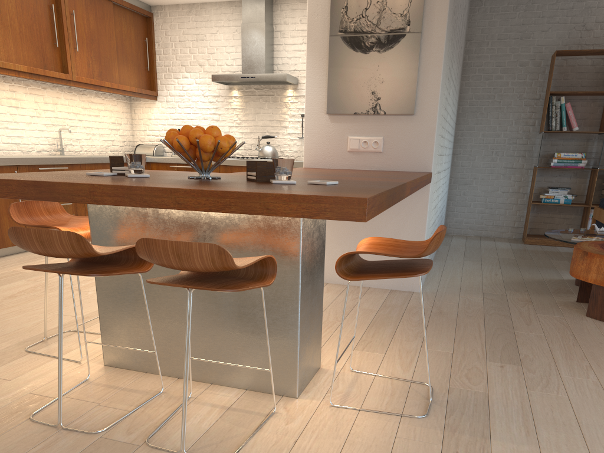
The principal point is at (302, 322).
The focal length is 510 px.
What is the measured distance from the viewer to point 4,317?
10.7 ft

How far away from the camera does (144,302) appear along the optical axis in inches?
93.9

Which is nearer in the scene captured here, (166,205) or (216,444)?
(166,205)

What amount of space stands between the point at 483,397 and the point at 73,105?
615 cm

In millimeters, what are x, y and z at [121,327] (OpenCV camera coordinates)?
(-865, 25, 2470)

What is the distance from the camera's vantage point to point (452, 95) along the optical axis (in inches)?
198

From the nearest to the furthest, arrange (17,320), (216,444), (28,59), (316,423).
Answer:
1. (216,444)
2. (316,423)
3. (17,320)
4. (28,59)

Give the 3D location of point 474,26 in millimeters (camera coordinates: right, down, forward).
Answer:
(2106, -3614, 6277)

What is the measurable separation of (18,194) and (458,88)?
5597 mm

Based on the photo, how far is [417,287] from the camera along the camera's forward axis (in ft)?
13.4

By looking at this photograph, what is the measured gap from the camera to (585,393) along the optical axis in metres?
2.41

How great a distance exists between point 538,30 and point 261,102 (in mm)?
3449

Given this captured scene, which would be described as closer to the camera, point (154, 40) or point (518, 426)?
point (518, 426)

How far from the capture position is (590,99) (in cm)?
614

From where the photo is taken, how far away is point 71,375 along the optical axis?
246 cm

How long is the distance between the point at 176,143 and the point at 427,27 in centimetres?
236

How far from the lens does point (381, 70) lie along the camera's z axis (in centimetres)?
368

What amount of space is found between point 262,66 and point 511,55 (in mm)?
3037

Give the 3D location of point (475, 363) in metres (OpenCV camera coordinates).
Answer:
(0.92, 0.22, 2.73)

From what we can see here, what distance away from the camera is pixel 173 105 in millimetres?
7124

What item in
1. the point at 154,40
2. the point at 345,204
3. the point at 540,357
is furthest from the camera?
the point at 154,40

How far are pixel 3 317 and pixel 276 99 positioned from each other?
4722 mm

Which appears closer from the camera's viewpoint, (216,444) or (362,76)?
(216,444)
